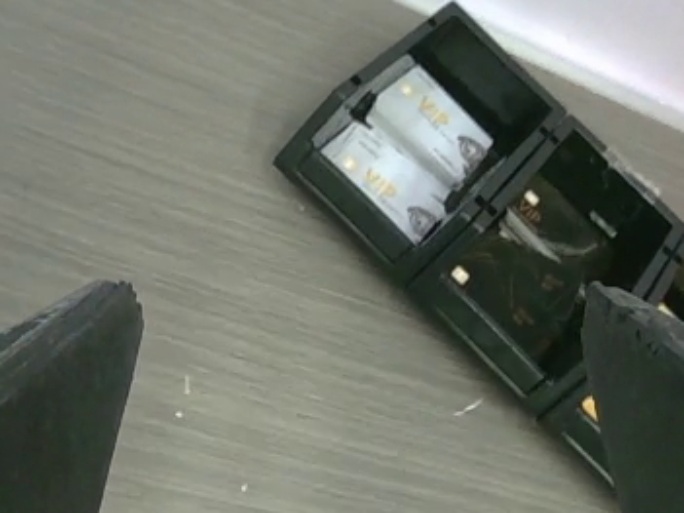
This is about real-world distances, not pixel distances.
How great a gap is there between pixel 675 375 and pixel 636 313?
0.74 inches

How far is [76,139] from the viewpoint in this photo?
0.492 metres

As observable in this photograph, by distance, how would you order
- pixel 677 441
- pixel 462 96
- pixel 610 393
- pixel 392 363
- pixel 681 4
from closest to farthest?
pixel 677 441, pixel 610 393, pixel 392 363, pixel 462 96, pixel 681 4

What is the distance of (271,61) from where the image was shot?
0.570 metres

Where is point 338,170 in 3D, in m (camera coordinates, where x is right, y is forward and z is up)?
(-0.002, 0.499, 0.056)

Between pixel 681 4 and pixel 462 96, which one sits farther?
pixel 681 4

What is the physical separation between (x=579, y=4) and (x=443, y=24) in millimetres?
188

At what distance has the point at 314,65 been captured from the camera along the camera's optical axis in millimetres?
583

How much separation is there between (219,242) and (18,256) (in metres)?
0.119

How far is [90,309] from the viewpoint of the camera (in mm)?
127

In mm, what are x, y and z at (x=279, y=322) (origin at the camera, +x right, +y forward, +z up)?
(-39, 492, -41)

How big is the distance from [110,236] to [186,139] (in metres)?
0.088

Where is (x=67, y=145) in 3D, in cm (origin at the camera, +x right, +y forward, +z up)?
(-17.4, 48.8, 7.1)

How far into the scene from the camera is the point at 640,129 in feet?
2.257

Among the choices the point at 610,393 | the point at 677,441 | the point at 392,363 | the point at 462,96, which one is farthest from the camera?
the point at 462,96

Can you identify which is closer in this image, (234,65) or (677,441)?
(677,441)

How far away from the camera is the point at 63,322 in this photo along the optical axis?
118 millimetres

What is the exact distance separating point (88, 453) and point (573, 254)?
0.496 metres

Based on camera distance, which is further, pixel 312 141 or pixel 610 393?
pixel 312 141

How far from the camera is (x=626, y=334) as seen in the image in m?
0.123

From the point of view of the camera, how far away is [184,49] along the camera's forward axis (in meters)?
0.546

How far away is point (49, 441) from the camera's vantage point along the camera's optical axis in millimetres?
111

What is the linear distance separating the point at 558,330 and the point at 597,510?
0.402 ft
